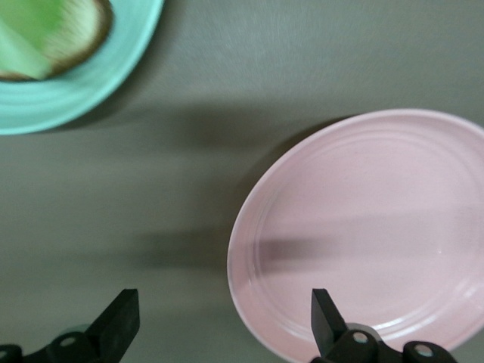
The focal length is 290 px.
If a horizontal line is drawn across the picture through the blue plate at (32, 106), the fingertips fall below it.
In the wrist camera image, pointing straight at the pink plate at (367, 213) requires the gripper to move up.
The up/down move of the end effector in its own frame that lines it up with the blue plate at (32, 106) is 10.7 centimeters up.
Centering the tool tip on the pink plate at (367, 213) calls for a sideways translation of 9.4 centimeters to the right.
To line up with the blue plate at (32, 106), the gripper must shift left.
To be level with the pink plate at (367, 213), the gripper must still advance 4.0 centimeters.
